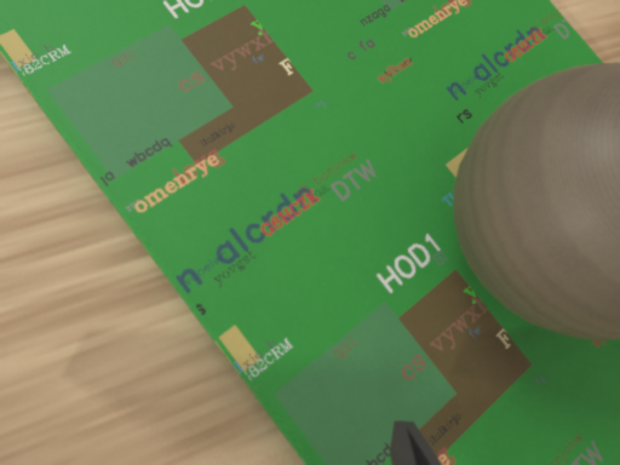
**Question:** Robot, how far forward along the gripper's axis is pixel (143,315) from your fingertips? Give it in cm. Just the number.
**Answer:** 3.3

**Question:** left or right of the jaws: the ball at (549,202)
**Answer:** right

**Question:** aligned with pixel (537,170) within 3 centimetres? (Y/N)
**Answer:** N.

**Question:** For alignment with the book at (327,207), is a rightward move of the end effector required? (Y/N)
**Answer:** Y.

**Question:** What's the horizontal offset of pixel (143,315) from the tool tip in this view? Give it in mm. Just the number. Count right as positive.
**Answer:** -14

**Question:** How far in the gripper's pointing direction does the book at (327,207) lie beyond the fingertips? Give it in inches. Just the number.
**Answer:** 1.9

